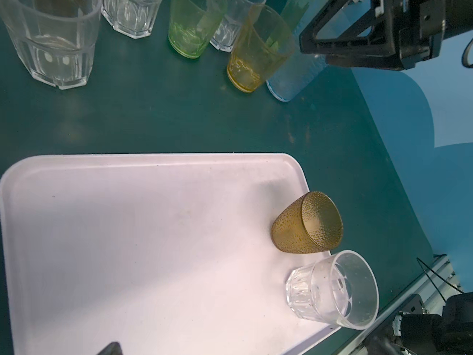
Q1. How much does the wrist need to advance for the fingertips to be even with the tray at (142, 258)?
A1. Approximately 149 mm.

Q2. Is the tray at (142, 258) left or right of the gripper, and by how much?
A2. For the tray at (142, 258): 106 mm to the left.

Q3. State the lateral offset of the short brown dimpled plastic tumbler at (308, 227) with respect to the gripper tips.
A3. Something like 80 mm to the right.

Q4. Along the gripper's forward direction, how far do the fingertips have left to the short brown dimpled plastic tumbler at (308, 227)?
A4. 191 mm.

